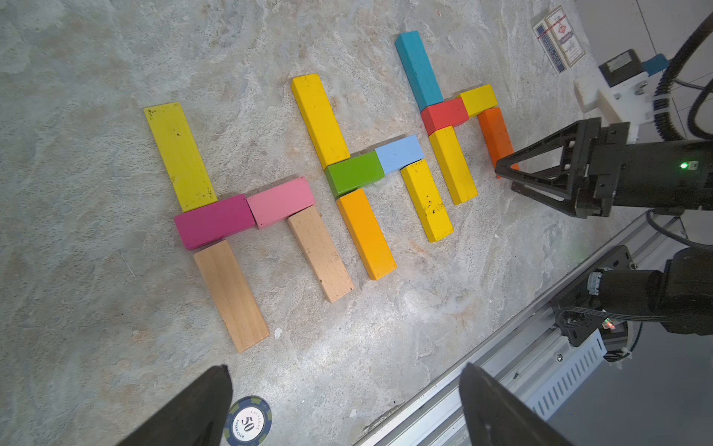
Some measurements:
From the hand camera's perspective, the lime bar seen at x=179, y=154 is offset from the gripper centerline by 4.7 centimeters up.
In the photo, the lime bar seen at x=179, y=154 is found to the left of the gripper.
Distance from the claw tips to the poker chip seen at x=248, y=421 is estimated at 18.3 centimeters.
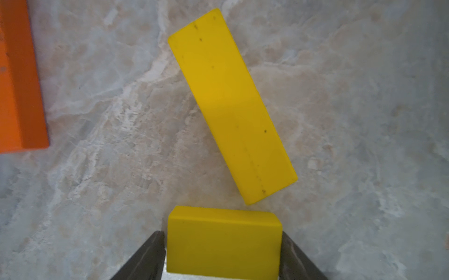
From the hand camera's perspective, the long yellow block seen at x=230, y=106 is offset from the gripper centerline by 7.0 centimeters up.
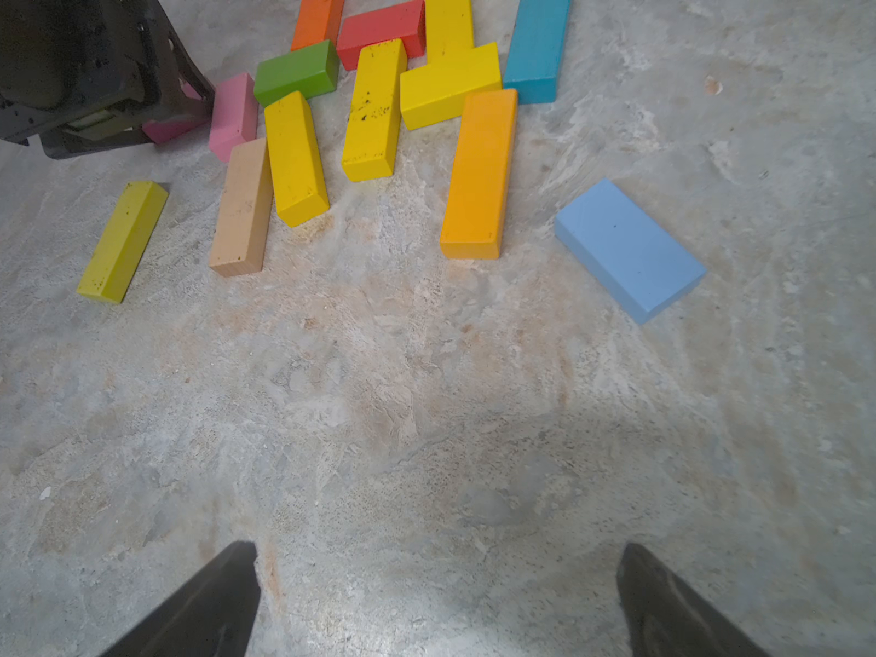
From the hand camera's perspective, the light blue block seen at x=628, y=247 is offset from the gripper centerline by 5.2 centimeters up.
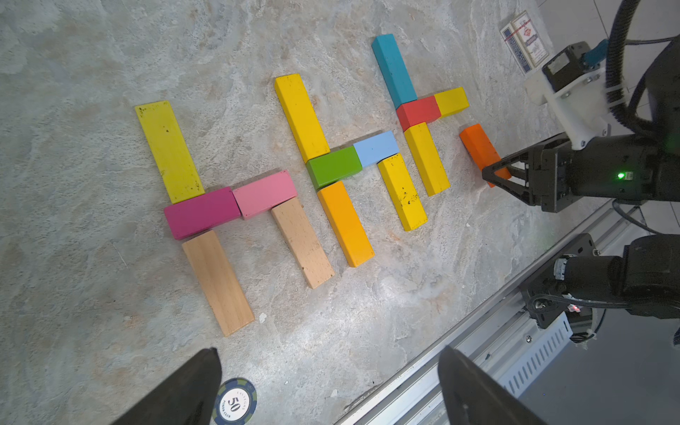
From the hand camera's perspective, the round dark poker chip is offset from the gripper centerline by 14.9 centimeters down.
